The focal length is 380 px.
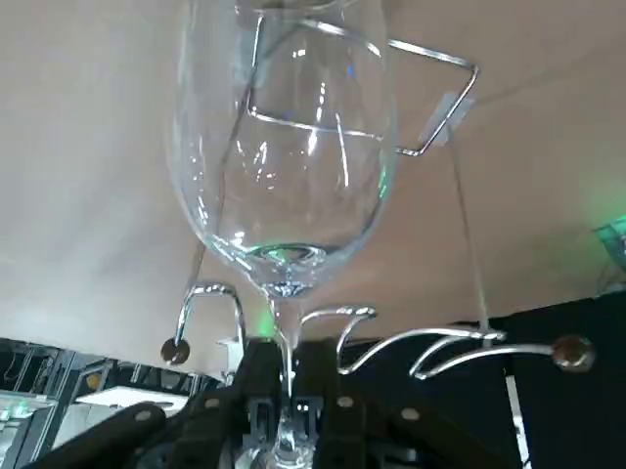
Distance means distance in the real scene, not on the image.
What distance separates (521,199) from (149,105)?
1.510 feet

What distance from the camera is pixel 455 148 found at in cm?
41.8

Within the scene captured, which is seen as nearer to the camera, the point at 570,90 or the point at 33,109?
the point at 570,90

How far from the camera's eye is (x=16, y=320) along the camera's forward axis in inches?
44.65

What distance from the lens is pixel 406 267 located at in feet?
2.19

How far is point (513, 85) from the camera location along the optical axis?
34.7cm

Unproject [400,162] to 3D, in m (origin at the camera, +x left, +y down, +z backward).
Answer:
(-0.099, -0.089, -0.444)

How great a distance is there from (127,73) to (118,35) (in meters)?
0.04

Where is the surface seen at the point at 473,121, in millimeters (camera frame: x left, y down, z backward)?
(-162, -120, -386)

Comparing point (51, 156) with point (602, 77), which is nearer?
point (602, 77)

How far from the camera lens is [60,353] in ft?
12.56

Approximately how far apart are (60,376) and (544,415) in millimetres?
4256

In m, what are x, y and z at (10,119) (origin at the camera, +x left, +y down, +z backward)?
(0.345, -0.134, -0.423)

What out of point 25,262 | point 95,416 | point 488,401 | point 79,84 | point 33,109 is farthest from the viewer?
point 95,416

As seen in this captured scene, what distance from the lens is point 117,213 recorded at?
22.65 inches

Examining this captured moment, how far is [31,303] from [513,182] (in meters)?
1.14

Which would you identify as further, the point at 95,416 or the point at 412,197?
the point at 95,416

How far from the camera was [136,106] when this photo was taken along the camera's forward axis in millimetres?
395

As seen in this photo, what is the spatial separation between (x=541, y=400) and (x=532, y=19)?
3.562 feet

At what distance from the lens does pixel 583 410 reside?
35.96 inches

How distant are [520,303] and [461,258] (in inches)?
10.15

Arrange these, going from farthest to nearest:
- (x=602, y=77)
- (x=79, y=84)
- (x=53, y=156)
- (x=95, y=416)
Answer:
(x=95, y=416), (x=53, y=156), (x=79, y=84), (x=602, y=77)

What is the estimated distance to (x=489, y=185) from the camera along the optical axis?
46.7 centimetres
